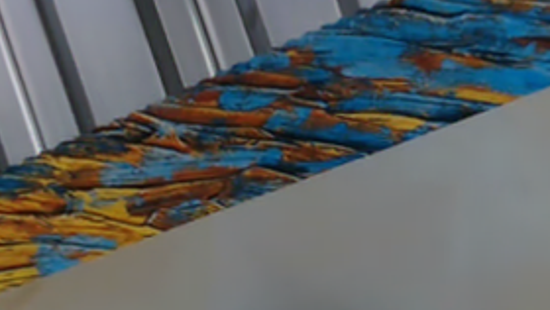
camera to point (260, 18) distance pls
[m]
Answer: Somewhere near 0.375 m.
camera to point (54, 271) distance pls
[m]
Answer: Somewhere near 0.371 m.
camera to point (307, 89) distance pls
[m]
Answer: Somewhere near 0.369 m.
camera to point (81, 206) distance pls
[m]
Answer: Somewhere near 0.373 m.
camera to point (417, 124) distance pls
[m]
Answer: Somewhere near 0.364 m.
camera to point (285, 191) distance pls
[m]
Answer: Somewhere near 0.366 m.
